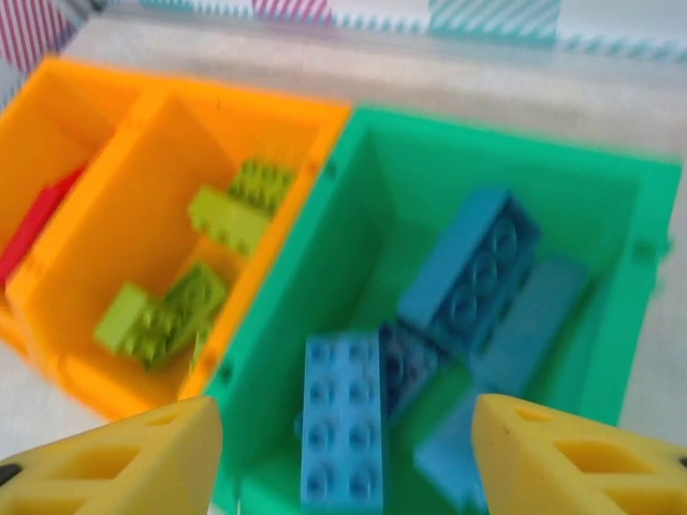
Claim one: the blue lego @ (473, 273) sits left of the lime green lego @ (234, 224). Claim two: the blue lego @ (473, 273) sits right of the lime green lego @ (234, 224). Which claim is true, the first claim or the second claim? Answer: the second claim
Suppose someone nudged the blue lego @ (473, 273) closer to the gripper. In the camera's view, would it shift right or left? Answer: left
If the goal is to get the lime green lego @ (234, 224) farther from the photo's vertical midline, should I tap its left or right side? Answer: right
